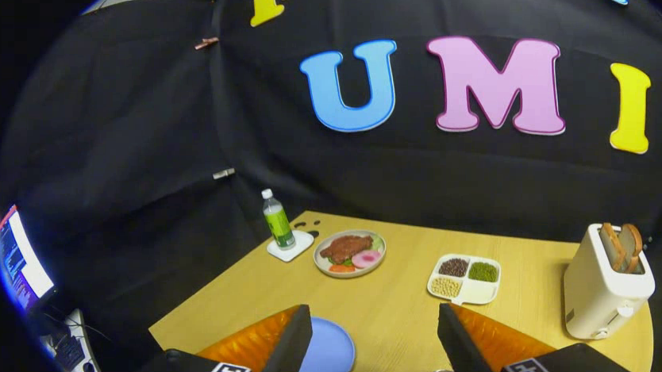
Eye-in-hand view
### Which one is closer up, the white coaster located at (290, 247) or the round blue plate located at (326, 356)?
The round blue plate is in front.

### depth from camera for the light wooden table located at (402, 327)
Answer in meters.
The depth is 0.40 meters.

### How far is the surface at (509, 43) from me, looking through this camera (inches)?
Approximately 17 inches.

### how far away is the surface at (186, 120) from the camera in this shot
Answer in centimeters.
About 102 centimeters.

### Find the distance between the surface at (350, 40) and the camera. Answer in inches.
I'd say 26 inches.

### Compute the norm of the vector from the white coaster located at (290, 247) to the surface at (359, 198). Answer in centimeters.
It comes to 30 centimeters.

